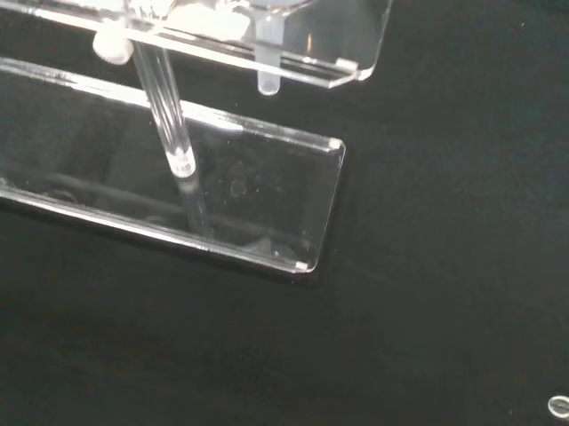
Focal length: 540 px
estimated depth of the point at [181, 319] - 32.0 centimeters
estimated depth of the point at [362, 120] - 38.3 centimeters
estimated depth of the point at [188, 218] - 34.4 centimeters
estimated depth of the point at [63, 28] - 40.2 centimeters
estimated depth of the point at [297, 193] - 35.4 centimeters
estimated depth of the point at [376, 28] - 17.6 centimeters
